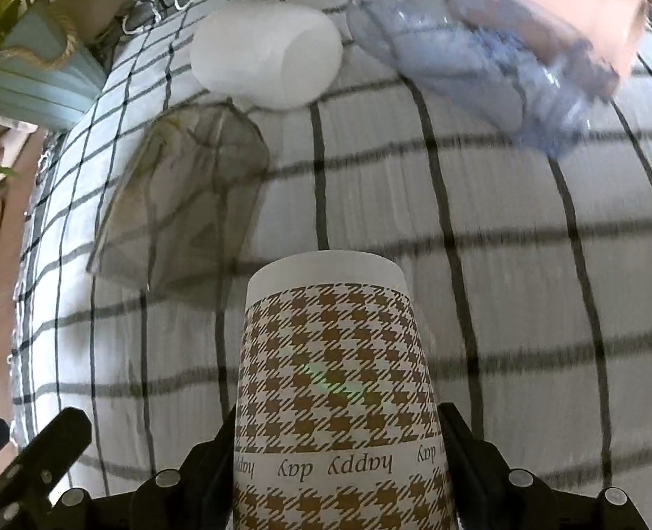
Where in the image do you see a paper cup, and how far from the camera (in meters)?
(343, 429), 0.065 meters

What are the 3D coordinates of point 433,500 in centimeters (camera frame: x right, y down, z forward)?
(2.4, 5.1, 6.1)

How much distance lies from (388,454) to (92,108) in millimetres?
444

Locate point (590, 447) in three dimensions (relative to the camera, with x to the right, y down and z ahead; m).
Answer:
(0.108, 0.070, 0.096)

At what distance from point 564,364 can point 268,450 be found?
0.117m

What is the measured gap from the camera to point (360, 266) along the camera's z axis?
8.9 cm

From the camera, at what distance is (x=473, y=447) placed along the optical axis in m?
0.074

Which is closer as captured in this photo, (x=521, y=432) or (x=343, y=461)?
(x=343, y=461)

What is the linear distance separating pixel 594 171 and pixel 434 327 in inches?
4.46

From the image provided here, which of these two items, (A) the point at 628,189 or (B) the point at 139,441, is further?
(B) the point at 139,441

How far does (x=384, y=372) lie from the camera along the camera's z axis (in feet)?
0.245

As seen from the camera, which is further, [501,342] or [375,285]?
[501,342]

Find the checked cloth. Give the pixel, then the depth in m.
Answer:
(592,328), 0.111 m

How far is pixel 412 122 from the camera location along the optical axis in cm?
16.4

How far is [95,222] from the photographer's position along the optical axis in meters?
0.231

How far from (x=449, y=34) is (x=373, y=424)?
0.542 ft

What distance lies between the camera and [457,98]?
15.0cm

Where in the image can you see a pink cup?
[565, 13]

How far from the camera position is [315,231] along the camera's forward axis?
16.3cm

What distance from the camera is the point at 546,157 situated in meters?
0.137
